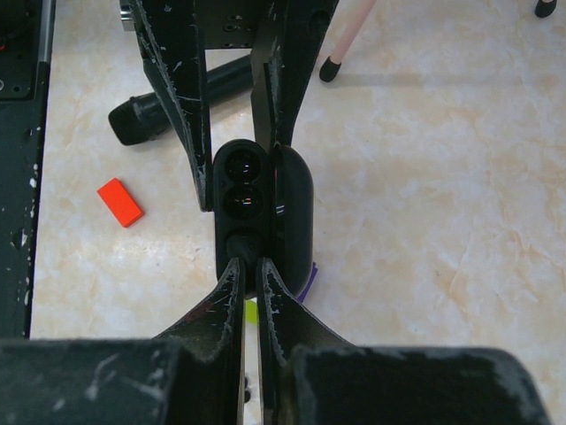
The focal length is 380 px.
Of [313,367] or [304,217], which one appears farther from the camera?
[304,217]

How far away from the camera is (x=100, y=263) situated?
0.402 m

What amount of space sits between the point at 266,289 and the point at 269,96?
8.0 centimetres

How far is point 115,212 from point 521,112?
47.7 centimetres

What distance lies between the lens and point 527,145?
0.454 m

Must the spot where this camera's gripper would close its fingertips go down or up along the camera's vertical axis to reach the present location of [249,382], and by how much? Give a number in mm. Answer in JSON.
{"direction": "down", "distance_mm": 32}

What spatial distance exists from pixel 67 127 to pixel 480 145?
47.5 cm

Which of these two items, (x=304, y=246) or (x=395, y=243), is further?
(x=395, y=243)

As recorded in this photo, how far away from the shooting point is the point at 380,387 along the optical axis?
0.032 m

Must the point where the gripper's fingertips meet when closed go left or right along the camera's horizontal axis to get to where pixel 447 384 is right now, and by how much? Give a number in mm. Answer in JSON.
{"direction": "right", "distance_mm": 26}

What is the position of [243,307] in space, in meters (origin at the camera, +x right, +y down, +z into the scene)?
(-0.010, 0.024, 0.095)

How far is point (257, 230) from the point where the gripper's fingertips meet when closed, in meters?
0.015

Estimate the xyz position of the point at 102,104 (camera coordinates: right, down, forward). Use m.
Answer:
(-0.209, -0.124, 0.430)

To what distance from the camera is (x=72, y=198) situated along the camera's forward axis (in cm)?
41.1

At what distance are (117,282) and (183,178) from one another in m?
0.133

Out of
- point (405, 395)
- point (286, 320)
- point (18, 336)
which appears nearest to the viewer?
point (405, 395)

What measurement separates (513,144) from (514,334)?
0.697ft

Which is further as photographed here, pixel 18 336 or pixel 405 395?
pixel 18 336

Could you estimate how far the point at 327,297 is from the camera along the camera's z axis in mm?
412

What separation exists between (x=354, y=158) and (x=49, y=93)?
359 millimetres

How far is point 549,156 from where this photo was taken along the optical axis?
0.453 metres

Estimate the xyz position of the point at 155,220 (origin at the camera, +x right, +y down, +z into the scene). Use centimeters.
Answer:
(-14.1, 0.9, 41.3)

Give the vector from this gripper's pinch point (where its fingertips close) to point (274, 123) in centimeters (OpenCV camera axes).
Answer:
(0.8, -5.7, 0.4)

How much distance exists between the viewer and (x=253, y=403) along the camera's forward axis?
0.391m

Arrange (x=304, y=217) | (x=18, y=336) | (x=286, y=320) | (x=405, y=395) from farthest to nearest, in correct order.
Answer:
(x=18, y=336) > (x=304, y=217) > (x=286, y=320) > (x=405, y=395)

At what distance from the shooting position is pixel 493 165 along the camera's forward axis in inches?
17.62

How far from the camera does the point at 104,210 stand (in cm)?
41.1
